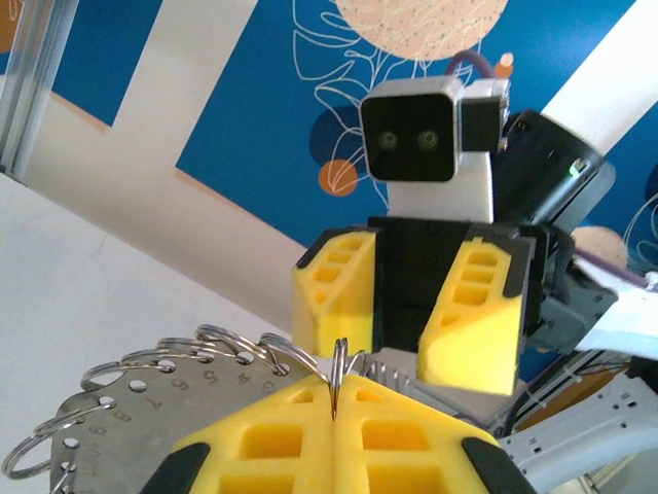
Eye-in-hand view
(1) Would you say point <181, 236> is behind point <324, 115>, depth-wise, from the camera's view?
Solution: yep
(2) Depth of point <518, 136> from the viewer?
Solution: 24.1 cm
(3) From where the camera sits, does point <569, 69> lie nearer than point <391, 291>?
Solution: nope
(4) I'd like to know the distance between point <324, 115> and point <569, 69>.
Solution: 35.0 cm
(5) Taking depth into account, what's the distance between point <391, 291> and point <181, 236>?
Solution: 57.6 cm
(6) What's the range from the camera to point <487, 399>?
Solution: 80.8 cm
